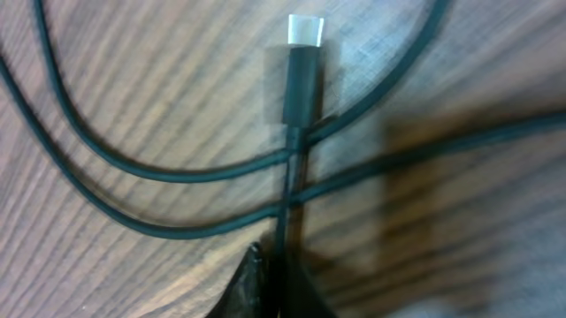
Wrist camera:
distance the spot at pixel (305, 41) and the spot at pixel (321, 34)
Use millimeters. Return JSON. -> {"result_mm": 5}
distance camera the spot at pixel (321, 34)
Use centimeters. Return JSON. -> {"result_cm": 8.6}
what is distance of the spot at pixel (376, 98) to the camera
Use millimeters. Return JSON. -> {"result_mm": 82}
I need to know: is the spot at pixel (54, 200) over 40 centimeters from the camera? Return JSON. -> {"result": false}
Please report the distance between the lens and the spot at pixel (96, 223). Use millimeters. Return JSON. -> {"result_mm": 133}
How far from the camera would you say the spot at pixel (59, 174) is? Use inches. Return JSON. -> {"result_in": 5.5}
